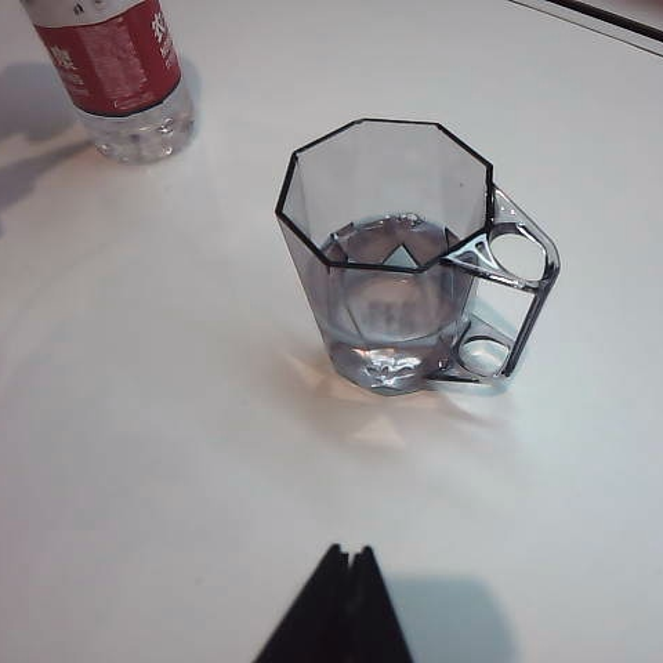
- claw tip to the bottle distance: 32 centimetres
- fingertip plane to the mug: 19 centimetres
